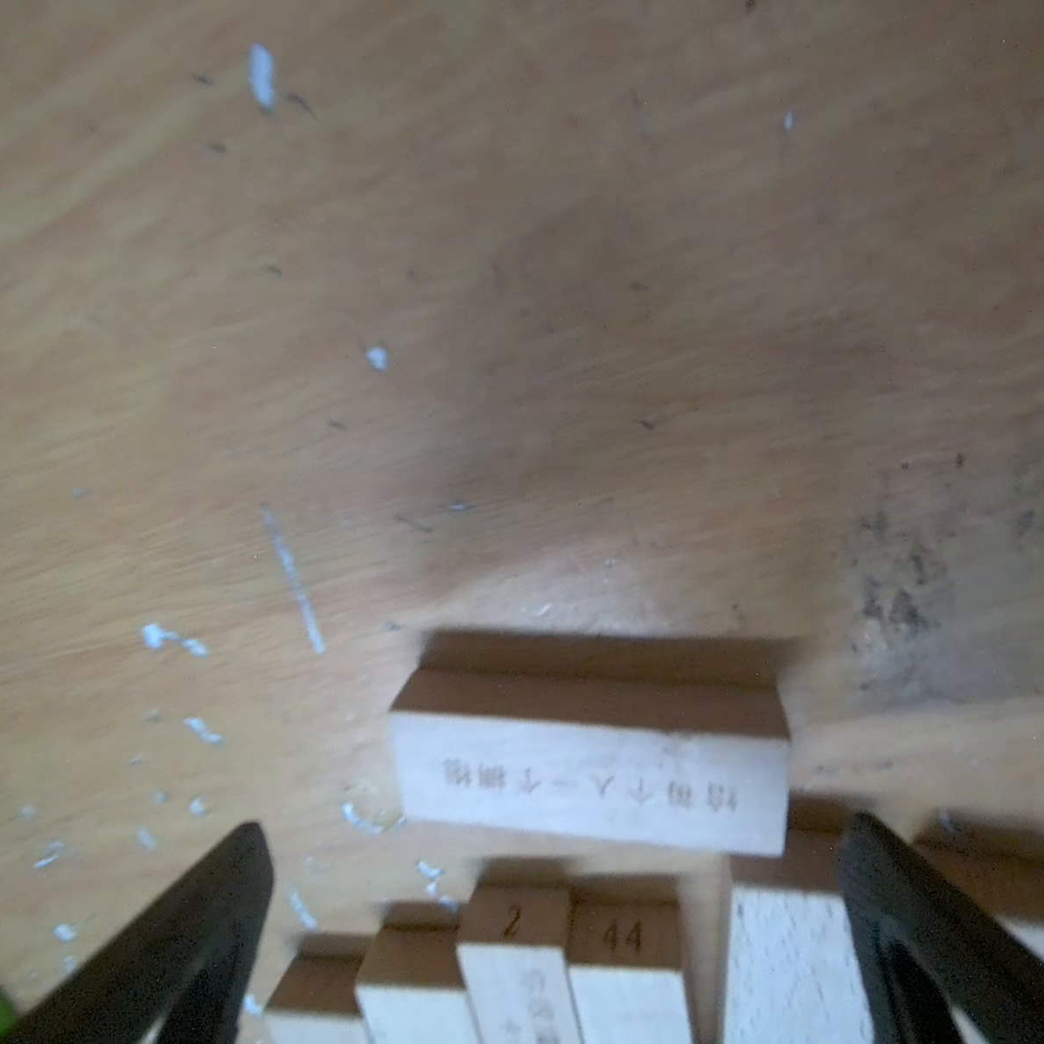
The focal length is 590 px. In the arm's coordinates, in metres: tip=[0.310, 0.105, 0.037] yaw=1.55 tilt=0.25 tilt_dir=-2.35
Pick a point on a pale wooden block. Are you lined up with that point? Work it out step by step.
Pale wooden block: pixel (558, 755)
Where the gripper would land: (554, 786)
Error right in the picture ≈ 0.001 m
Error up in the picture ≈ 0.006 m
Picture right, in the arm's axes = (cos(yaw), sin(yaw)) = (cos(1.55), sin(1.55)) = (0.021, 1.000)
Picture up, in the arm's axes = (-sin(yaw), cos(yaw)) = (-1.000, 0.021)
Move = error right × picture right + error up × picture up = 0.001 × (0.021, 1.000) + 0.006 × (-1.000, 0.021) = (-0.006, 0.001) m
Goal = tip + move = (0.310, 0.105) + (-0.006, 0.001) = (0.304, 0.106) m
Distance to move = √((-0.006)² + 0.001²) = 0.006 m
Lined up (within 0.02 m)? 0.006 < 0.02, so yes
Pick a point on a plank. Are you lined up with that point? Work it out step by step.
Plank: pixel (628, 940)
Where the gripper would land: (554, 786)
Error right in the picture ≈ 0.015 m
Error up in the picture ≈ -0.040 m
Picture right, in the arm's axes = (cos(yaw), sin(yaw)) = (cos(1.55), sin(1.55)) = (0.021, 1.000)
Picture up, in the arm's axes = (-sin(yaw), cos(yaw)) = (-1.000, 0.021)
Move = error right × picture right + error up × picture up = 0.015 × (0.021, 1.000) + (-0.040) × (-1.000, 0.021) = (0.040, 0.014) m
Goal = tip + move = (0.310, 0.105) + (0.040, 0.014) = (0.350, 0.119) m
Distance to move = √(0.040² + 0.014²) = 0.042 m
Lined up (within 0.02 m)? 0.042 ≥ 0.02, so no
